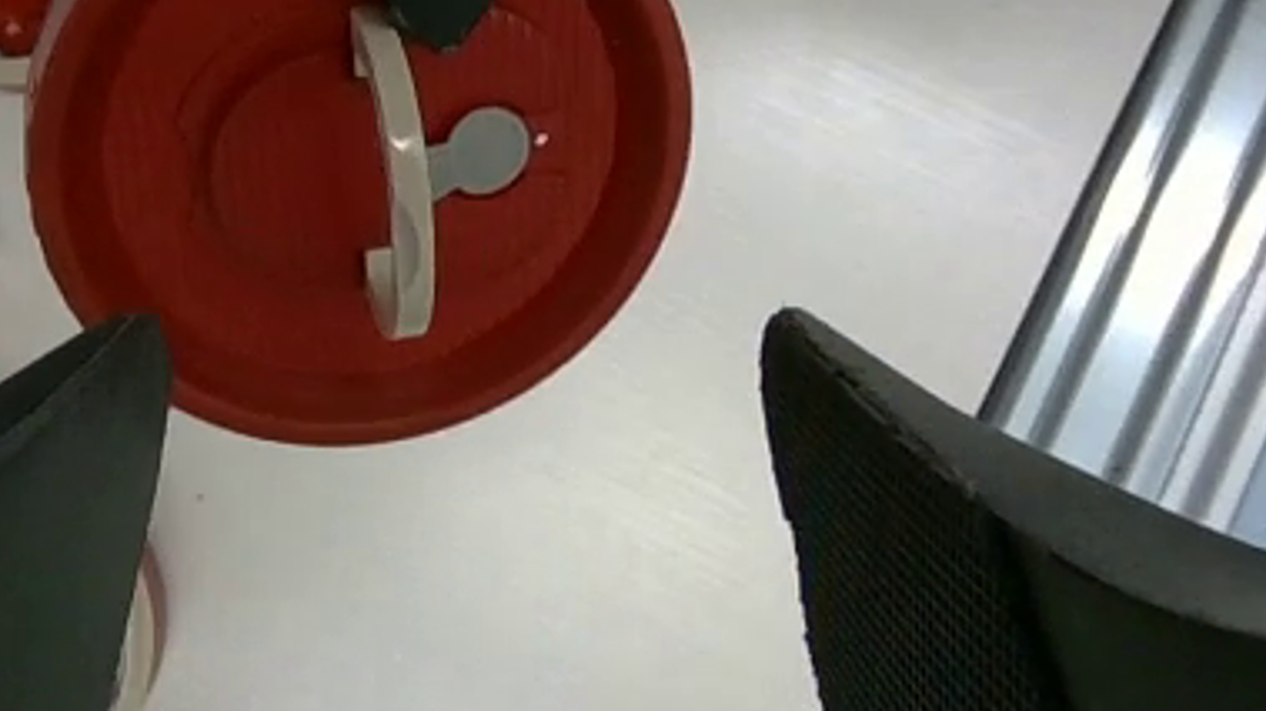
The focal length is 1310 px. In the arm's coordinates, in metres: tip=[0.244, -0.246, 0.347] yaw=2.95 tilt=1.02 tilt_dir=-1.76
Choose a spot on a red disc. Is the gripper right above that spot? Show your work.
Red disc: pixel (202, 115)
Spot straight below the gripper: (460, 356)
Error right in the image ≈ -0.043 m
Error up in the image ≈ 0.038 m
Image right, in the arm's axes = (cos(yaw), sin(yaw)) = (cos(2.95), sin(2.95)) = (-0.982, 0.190)
Image up, in the arm's axes = (-sin(yaw), cos(yaw)) = (-0.190, -0.982)
Move = error right × image right + error up × image up = -0.043 × (-0.982, 0.190) + 0.038 × (-0.190, -0.982) = (0.035, -0.045) m
New position = tip + move = (0.244, -0.246) + (0.035, -0.045) = (0.279, -0.291) m
Distance to move = √(0.035² + (-0.045)²) = 0.057 m
Lined up (within 0.02 m)? 0.057 ≥ 0.02, so no
